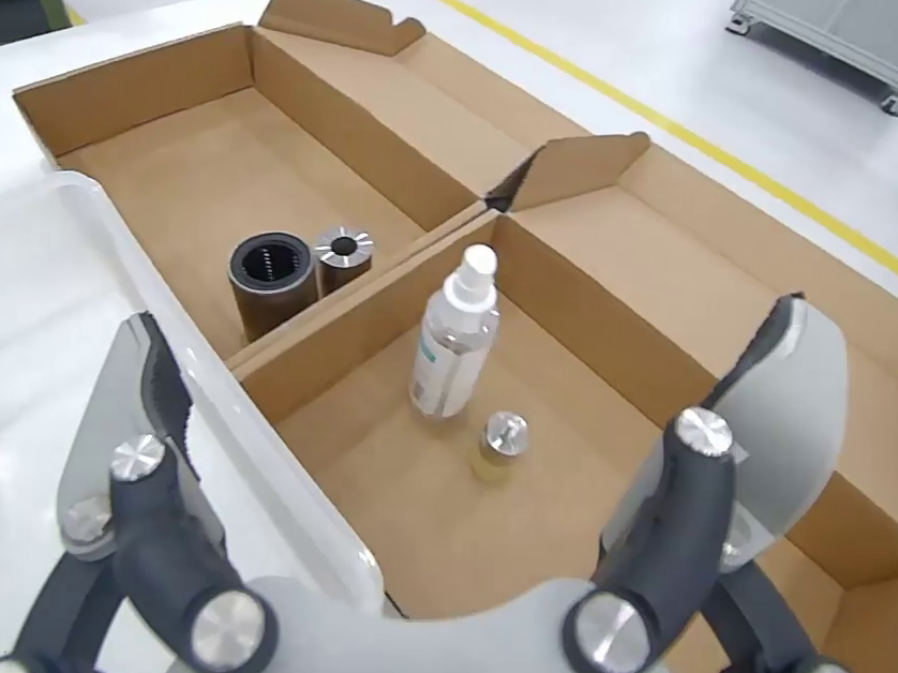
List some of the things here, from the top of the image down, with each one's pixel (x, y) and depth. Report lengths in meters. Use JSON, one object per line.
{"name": "silver metal cylinder", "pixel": [342, 253], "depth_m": 0.342}
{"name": "black metal cylinder", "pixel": [271, 277], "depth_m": 0.325}
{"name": "clear spray bottle", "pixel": [459, 328], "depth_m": 0.257}
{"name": "silver metal cylinder", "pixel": [504, 438], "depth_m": 0.282}

